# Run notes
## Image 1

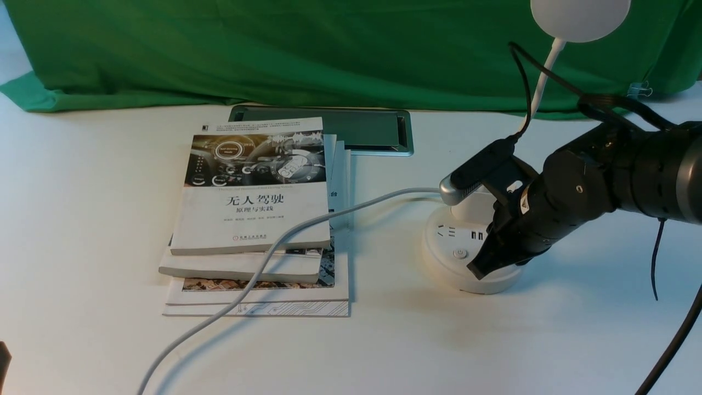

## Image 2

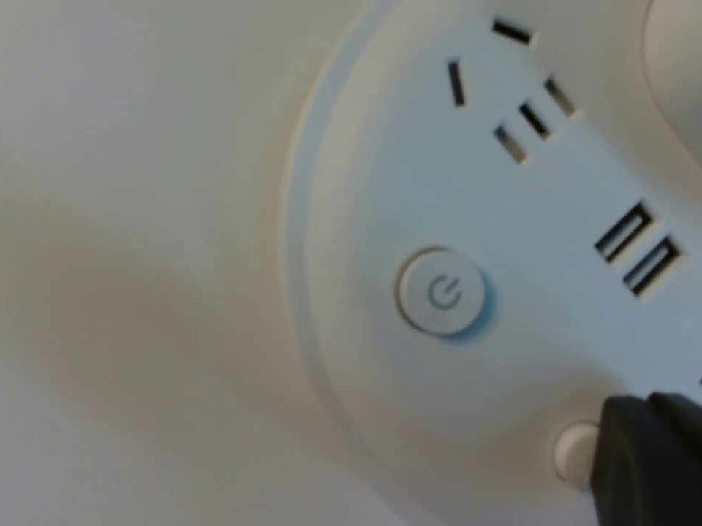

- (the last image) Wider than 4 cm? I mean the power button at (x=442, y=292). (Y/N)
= N
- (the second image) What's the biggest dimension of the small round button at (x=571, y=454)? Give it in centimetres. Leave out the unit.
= 1.1
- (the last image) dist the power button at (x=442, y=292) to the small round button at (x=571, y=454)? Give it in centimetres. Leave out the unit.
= 3.8
